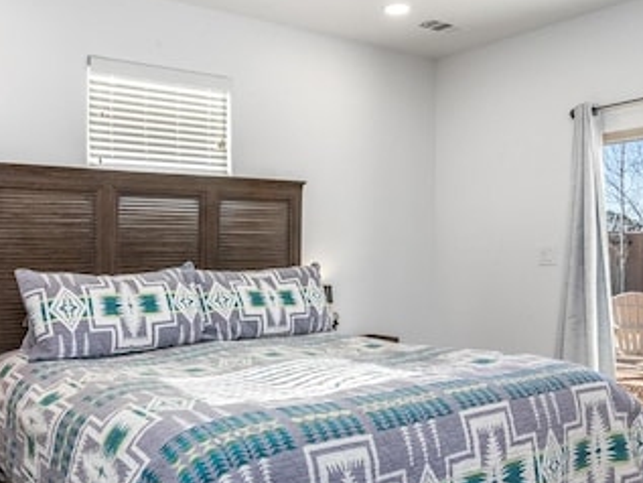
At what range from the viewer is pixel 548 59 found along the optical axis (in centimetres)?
462

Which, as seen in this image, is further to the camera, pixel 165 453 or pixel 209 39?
pixel 209 39

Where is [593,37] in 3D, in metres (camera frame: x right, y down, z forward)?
(1.65, -1.24, 4.38)

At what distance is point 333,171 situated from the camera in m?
4.71

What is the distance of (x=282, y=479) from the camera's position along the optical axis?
1.59 meters

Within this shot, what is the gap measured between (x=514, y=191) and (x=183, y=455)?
3724mm

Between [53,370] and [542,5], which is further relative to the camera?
[542,5]

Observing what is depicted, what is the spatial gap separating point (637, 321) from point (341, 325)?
1834 mm

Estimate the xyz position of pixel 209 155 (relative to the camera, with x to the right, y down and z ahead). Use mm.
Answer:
(-683, -516, 4123)

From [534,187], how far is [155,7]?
2659 mm

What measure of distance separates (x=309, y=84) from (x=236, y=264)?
1349mm

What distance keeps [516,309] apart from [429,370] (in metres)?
2.43

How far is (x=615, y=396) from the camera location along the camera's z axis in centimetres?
244

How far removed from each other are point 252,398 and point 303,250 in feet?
8.45

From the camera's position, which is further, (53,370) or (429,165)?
(429,165)

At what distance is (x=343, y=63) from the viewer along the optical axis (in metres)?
4.78

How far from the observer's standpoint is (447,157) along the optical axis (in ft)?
17.2

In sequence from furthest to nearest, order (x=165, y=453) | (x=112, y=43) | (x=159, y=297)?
(x=112, y=43) > (x=159, y=297) > (x=165, y=453)

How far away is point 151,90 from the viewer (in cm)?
390

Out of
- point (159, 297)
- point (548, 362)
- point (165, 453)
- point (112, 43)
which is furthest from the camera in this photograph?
point (112, 43)

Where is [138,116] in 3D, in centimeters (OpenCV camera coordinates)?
(-104, -70, 386)

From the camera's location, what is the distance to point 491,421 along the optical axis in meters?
2.05

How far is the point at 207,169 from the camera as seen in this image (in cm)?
411
